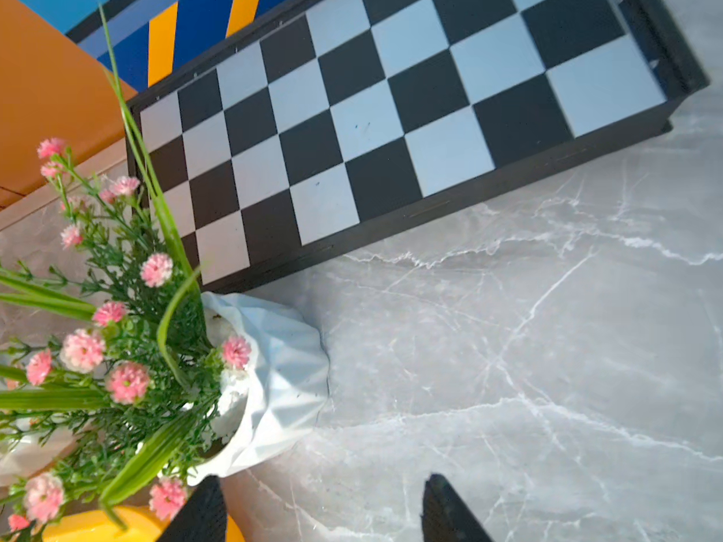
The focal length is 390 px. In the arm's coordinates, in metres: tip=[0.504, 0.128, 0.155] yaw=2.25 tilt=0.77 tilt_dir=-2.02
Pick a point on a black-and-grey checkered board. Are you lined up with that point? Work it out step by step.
Black-and-grey checkered board: at (468, 59)
Where the gripper would land if lowered vertically: (419, 426)
Gap right in the image ≈ 0.041 m
Gap up in the image ≈ 0.179 m
Image right, in the arm's axes = (cos(yaw), sin(yaw)) = (cos(2.25), sin(2.25)) = (-0.628, 0.778)
Image up, in the arm's axes = (-sin(yaw), cos(yaw)) = (-0.778, -0.628)
Move = gap right × image right + gap up × image up = 0.041 × (-0.628, 0.778) + 0.179 × (-0.778, -0.628) = (-0.165, -0.081) m
Target = tip + move = (0.504, 0.128) + (-0.165, -0.081) = (0.339, 0.047) m
Length of the move = √((-0.165)² + (-0.081)²) = 0.184 m
Lined up (within 0.02 m)? 0.184 ≥ 0.02, so no
